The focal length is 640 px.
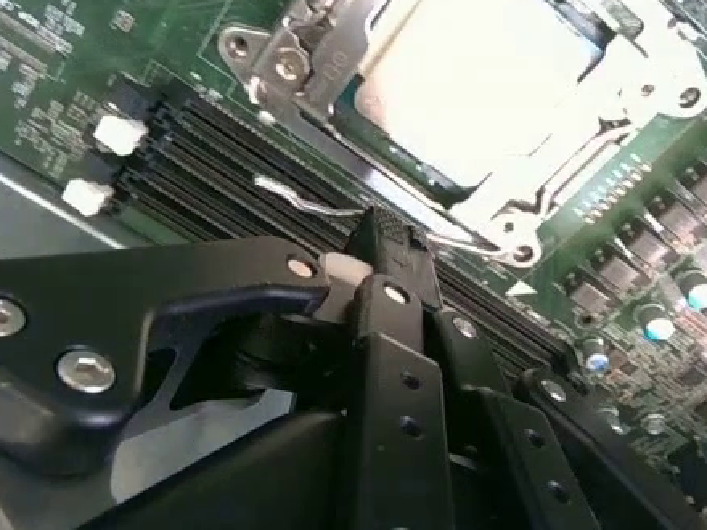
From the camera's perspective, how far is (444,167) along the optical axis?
0.527 ft

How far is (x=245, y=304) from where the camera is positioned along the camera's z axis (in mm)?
98

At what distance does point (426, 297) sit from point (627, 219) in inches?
3.04

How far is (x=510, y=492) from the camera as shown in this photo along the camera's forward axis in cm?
8.2

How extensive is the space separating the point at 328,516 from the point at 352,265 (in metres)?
0.066

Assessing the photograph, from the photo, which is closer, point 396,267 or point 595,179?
point 396,267

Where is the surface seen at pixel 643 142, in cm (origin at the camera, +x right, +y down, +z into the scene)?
(7.3, -3.1, 16.2)

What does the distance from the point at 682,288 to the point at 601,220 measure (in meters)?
0.032

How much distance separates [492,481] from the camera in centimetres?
8.7

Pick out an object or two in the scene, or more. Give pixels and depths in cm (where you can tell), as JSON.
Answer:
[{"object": "capacitors", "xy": [698, 293], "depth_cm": 17.6}, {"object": "cpu cover", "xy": [301, 31], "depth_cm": 14.7}, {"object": "thin wire locking lever", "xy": [296, 198]}]

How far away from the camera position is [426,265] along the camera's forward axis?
0.143 metres

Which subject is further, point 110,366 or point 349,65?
point 349,65

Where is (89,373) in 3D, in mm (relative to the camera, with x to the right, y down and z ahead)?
(-29, 12, 70)

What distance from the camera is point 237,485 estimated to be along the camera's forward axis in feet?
0.225

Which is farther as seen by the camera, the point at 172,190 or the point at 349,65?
the point at 172,190

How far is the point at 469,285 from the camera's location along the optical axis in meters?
0.186

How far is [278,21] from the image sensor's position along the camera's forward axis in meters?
0.148

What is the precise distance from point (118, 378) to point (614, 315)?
16.0 cm
